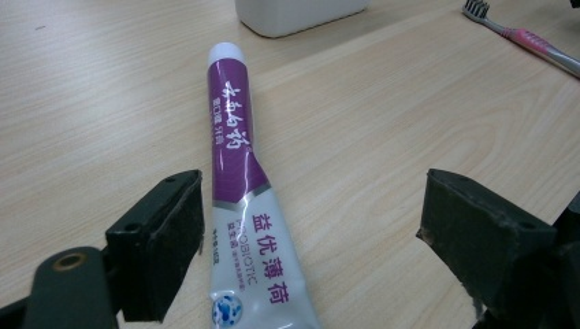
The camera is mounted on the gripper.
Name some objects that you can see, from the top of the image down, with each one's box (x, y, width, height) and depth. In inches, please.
1. pink toothbrush: [462, 0, 118, 78]; 12.9 in
2. purple white toothpaste tube: [208, 42, 112, 287]; 4.8 in

